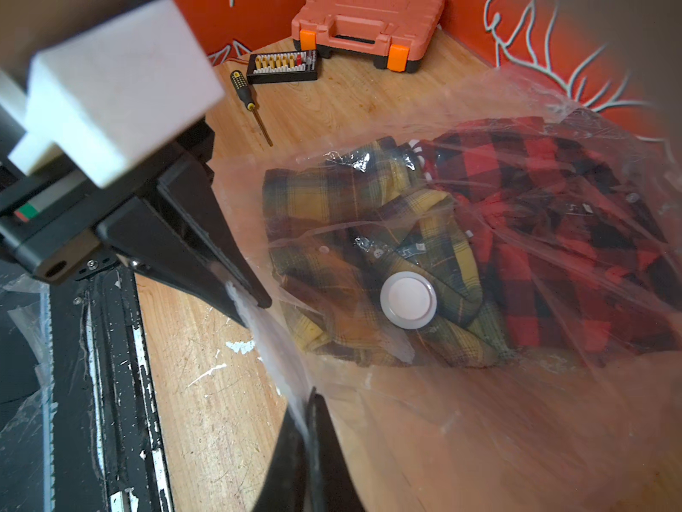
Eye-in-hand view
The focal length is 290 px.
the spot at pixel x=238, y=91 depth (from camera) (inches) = 21.4
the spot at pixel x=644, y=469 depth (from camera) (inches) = 12.1
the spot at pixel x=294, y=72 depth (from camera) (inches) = 22.2
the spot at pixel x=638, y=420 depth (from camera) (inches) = 12.7
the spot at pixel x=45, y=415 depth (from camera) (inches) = 12.3
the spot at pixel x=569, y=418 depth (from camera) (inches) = 12.7
